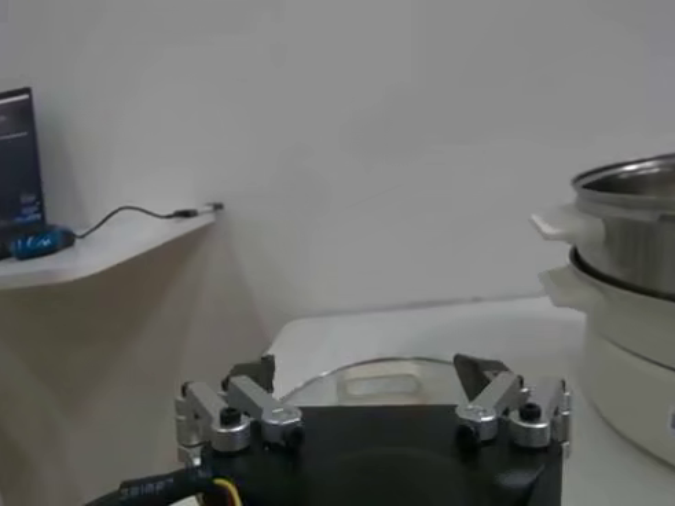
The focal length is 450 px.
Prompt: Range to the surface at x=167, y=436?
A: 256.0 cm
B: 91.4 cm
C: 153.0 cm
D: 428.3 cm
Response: B

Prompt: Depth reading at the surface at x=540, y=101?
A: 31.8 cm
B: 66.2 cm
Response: B

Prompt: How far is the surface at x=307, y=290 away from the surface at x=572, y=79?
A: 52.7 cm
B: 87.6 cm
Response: A

